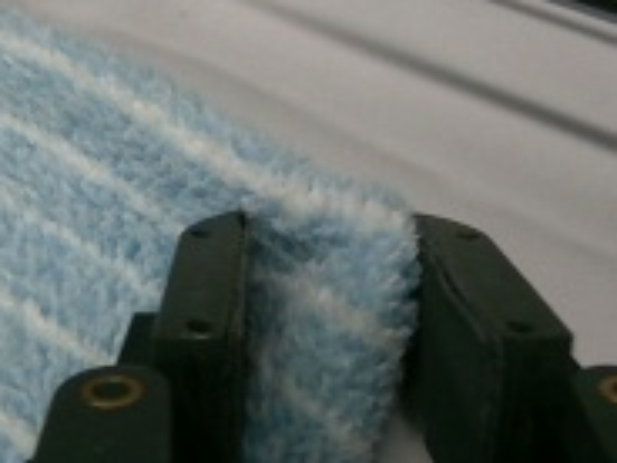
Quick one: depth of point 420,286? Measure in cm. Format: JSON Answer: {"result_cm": 8.9}
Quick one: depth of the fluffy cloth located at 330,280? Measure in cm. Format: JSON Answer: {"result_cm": 9.3}
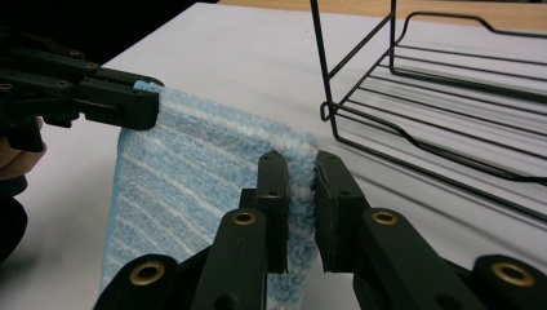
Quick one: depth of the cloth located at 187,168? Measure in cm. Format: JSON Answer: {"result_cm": 15.6}
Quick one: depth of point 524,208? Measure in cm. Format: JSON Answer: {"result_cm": 17.2}
